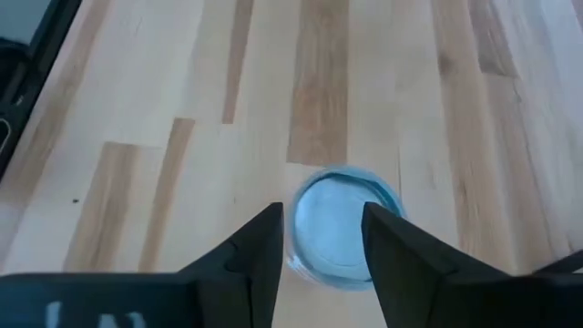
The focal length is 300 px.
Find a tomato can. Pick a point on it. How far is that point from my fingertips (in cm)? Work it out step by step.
Where the fingertips would meet: pixel (323, 216), depth: about 10.9 cm
Tomato can: pixel (342, 226), depth: about 15.7 cm
Ahead = object depth - fingertip depth = 15.7 - 10.9 = 4.8 cm
Right of the fingertips: about 1.5 cm
Down from the fingertips: about 1.4 cm
Distance = sqrt(ahead^2 + right^2 + down^2) = sqrt(4.8^2 + 1.5^2 + 1.4^2) = 5.2 cm
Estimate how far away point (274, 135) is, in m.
0.229
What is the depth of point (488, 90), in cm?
27.3
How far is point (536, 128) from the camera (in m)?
0.264
